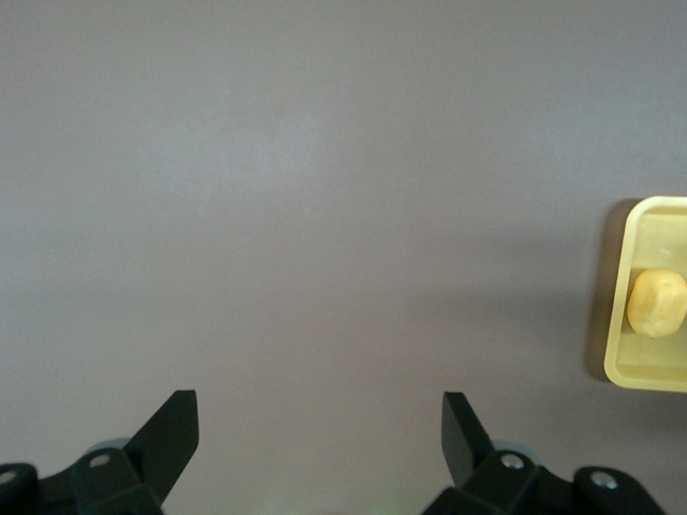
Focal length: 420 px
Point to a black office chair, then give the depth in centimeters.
There isn't a black office chair in this view.
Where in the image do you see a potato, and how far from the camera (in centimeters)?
655,302, 53.8cm
